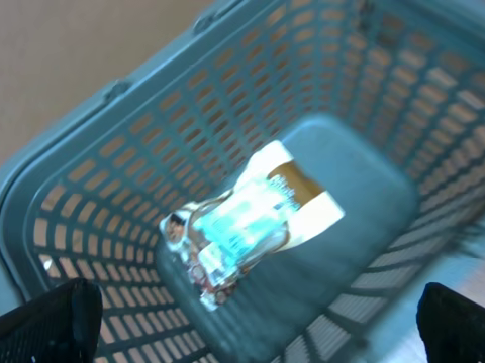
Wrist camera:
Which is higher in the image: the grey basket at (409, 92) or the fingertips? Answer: The grey basket at (409, 92) is higher in the image.
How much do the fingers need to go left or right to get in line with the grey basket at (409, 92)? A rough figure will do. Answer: Something like 17 centimetres right.
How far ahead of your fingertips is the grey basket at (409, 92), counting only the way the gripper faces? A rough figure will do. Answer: The grey basket at (409, 92) is 30 centimetres ahead.
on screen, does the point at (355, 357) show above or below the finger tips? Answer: In the camera image, the point at (355, 357) is below the finger tips.
